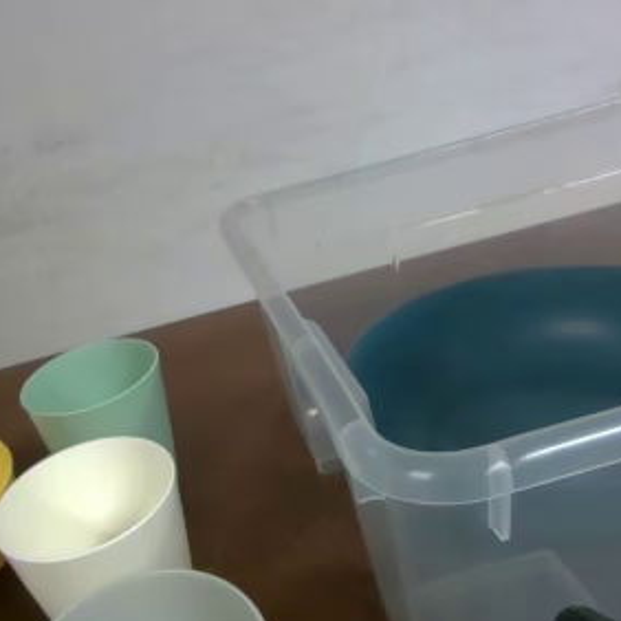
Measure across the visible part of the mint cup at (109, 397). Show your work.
True span ≈ 7.7 cm
Edges: (20, 397), (164, 397)
Apparent span = 164 − 20 = 144 px
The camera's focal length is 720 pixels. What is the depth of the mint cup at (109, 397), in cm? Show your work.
Depth = focal length × true span ÷ apparent span = 720 × 7.7 ÷ 144 = 38.5 cm
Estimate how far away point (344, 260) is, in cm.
41.5
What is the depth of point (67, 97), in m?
0.53
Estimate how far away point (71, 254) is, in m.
0.59
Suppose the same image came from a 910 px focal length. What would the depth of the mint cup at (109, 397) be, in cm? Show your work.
Depth = focal length × true span ÷ apparent span = 910 × 7.7 ÷ 144 = 48.7 cm
